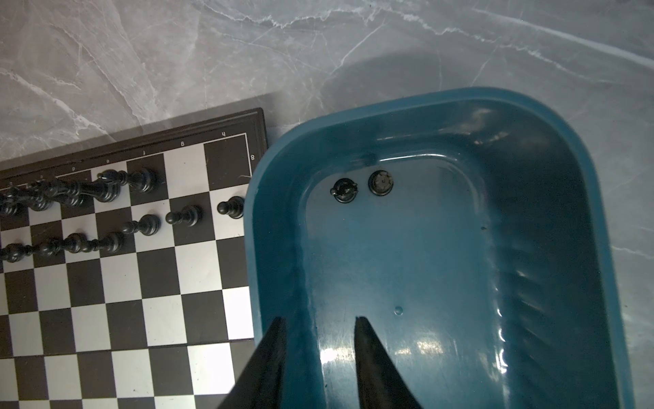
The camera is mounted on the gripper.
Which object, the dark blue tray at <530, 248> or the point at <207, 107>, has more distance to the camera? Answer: point at <207, 107>
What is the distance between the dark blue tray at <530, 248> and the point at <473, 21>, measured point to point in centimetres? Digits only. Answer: 15.2
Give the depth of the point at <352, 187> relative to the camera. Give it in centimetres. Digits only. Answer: 16.9
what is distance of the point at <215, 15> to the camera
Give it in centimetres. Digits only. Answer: 20.0
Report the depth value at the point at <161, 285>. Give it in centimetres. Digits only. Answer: 18.2
